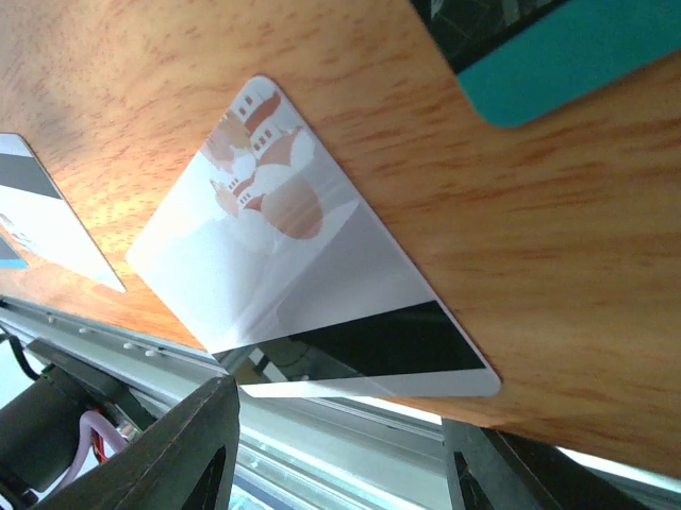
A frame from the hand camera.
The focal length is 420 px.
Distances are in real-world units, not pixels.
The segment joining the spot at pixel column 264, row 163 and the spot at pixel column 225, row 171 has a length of 1 cm.
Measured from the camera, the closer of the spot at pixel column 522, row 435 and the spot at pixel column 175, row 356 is the spot at pixel column 522, row 435.
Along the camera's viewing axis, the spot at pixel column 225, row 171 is 6 cm out.
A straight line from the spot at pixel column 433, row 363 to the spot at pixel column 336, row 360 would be 2 cm long.
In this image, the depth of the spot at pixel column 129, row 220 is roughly 10 cm.
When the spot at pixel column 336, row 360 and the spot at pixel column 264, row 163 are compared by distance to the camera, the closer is the spot at pixel column 264, row 163.
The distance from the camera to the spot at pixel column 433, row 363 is 6 cm.
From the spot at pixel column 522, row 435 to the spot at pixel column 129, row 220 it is 9 cm.
